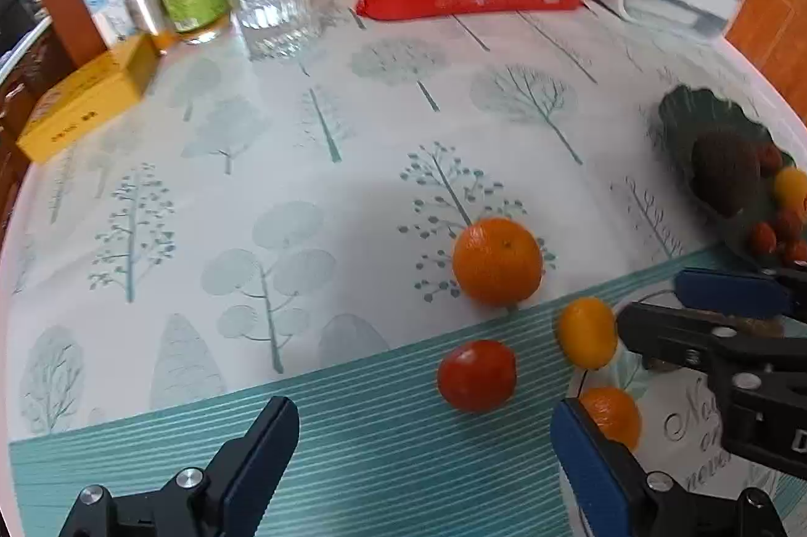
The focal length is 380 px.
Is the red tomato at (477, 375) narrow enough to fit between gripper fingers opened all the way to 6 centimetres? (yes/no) yes
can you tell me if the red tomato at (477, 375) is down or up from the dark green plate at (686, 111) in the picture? down
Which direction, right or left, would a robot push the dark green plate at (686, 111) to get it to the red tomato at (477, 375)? left
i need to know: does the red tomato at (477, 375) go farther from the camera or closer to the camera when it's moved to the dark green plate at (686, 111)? farther
